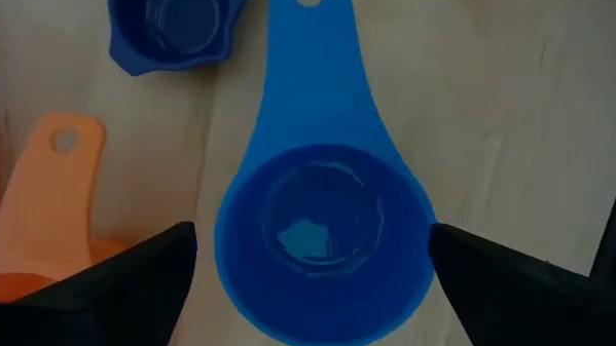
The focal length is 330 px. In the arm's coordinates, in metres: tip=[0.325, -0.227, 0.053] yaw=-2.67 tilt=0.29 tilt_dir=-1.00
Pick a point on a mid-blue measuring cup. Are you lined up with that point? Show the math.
Mid-blue measuring cup: at (326, 218)
Going straight down, the gripper lands at: (314, 214)
Error right in the image ≈ 0.007 m
Error up in the image ≈ -0.002 m
Image right, in the arm's axes = (cos(yaw), sin(yaw)) = (cos(-2.67), sin(-2.67)) = (-0.891, -0.454)
Image up, in the arm's axes = (-sin(yaw), cos(yaw)) = (0.454, -0.891)
Move = error right × image right + error up × image up = 0.007 × (-0.891, -0.454) + (-0.002) × (0.454, -0.891) = (-0.007, -0.001) m
New position = tip + move = (0.325, -0.227) + (-0.007, -0.001) = (0.318, -0.228) m
Length of the move = √((-0.007)² + (-0.001)²) = 0.007 m
Lined up (within 0.02 m)? 0.007 < 0.02, so yes
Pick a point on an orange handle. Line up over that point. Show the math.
Orange handle: at (36, 240)
Going straight down, the gripper lands at: (314, 214)
Error right in the image ≈ -0.104 m
Error up in the image ≈ -0.003 m
Image right, in the arm's axes = (cos(yaw), sin(yaw)) = (cos(-2.67), sin(-2.67)) = (-0.891, -0.454)
Image up, in the arm's axes = (-sin(yaw), cos(yaw)) = (0.454, -0.891)
Move = error right × image right + error up × image up = -0.104 × (-0.891, -0.454) + (-0.003) × (0.454, -0.891) = (0.091, 0.050) m
New position = tip + move = (0.325, -0.227) + (0.091, 0.050) = (0.416, -0.177) m
Length of the move = √(0.091² + 0.050²) = 0.104 m
Lined up to begin with (within 0.02 m)? 0.104 ≥ 0.02, so no
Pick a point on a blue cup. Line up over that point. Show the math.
Blue cup: at (171, 28)
Going straight down, the gripper lands at: (314, 214)
Error right in the image ≈ -0.065 m
Error up in the image ≈ 0.087 m
Image right, in the arm's axes = (cos(yaw), sin(yaw)) = (cos(-2.67), sin(-2.67)) = (-0.891, -0.454)
Image up, in the arm's axes = (-sin(yaw), cos(yaw)) = (0.454, -0.891)
Move = error right × image right + error up × image up = -0.065 × (-0.891, -0.454) + 0.087 × (0.454, -0.891) = (0.097, -0.048) m
New position = tip + move = (0.325, -0.227) + (0.097, -0.048) = (0.422, -0.275) m
Length of the move = √(0.097² + (-0.048)²) = 0.108 m
Lined up to begin with (within 0.02 m)? 0.108 ≥ 0.02, so no
